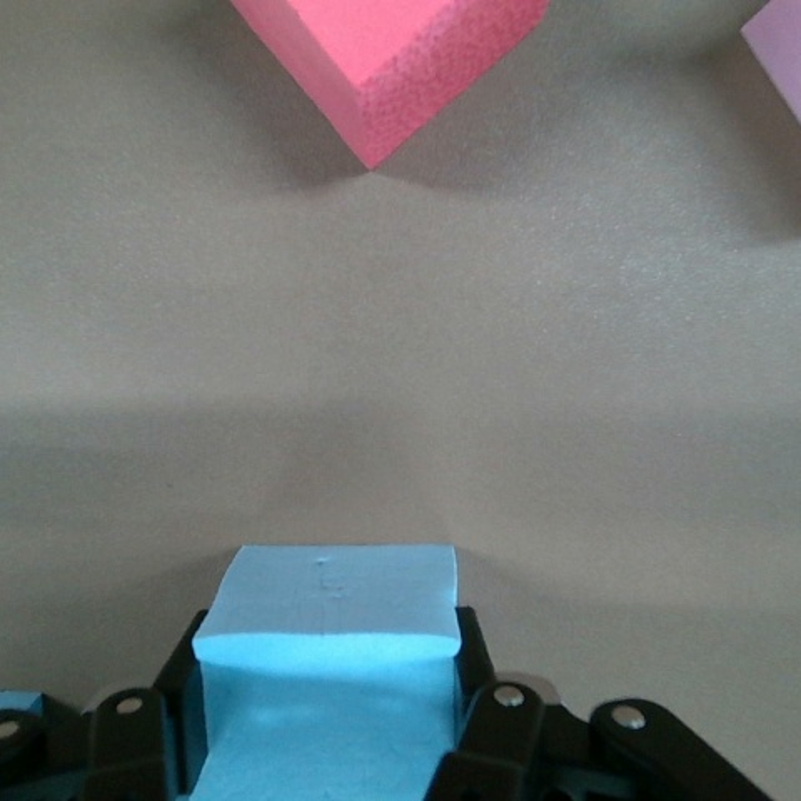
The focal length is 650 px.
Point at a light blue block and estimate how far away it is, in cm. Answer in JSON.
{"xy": [327, 646], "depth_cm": 12.6}
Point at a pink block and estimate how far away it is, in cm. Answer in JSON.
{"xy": [379, 62], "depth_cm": 11.6}
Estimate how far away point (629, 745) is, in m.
0.099
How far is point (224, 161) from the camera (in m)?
0.175
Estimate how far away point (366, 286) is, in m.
0.178
